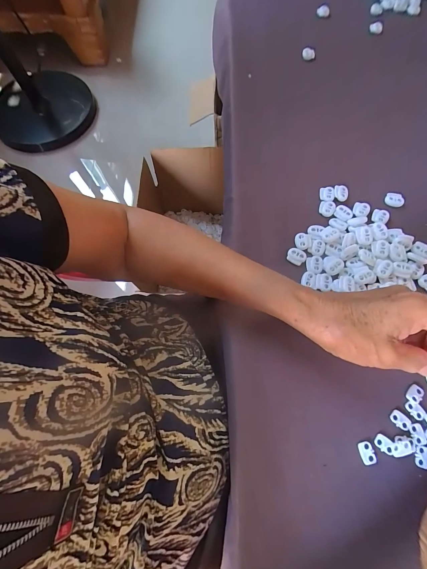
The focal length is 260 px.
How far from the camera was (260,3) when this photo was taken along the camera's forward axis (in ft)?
2.017

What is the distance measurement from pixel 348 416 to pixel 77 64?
1671mm

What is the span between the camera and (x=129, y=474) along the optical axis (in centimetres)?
19.7

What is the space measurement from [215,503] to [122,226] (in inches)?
11.66

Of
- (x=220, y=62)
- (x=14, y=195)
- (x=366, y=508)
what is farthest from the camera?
(x=220, y=62)

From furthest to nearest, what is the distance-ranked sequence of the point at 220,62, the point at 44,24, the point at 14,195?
the point at 44,24 → the point at 220,62 → the point at 14,195

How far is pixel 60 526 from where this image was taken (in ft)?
0.492

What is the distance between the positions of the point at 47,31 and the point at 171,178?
3.164ft

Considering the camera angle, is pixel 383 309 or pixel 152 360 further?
pixel 152 360

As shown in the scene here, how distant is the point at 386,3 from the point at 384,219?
48.0 centimetres

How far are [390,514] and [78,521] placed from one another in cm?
25.1

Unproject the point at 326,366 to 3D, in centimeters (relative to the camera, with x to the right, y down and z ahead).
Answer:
(11.8, 8.6, 27.0)

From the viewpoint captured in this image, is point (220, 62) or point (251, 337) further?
point (220, 62)

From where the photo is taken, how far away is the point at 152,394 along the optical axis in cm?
23.9

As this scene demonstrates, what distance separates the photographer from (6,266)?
0.158 meters

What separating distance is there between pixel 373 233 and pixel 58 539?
0.385m

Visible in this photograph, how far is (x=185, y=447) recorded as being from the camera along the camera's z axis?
0.242 metres

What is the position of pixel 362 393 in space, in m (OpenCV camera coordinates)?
(0.151, 0.111, 0.264)

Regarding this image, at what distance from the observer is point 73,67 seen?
4.017 ft

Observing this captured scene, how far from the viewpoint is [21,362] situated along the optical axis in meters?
0.144

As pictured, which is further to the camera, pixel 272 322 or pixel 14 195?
pixel 272 322

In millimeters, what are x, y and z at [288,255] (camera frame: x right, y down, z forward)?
(91, -35, 314)

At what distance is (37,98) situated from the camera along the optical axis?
1.006m
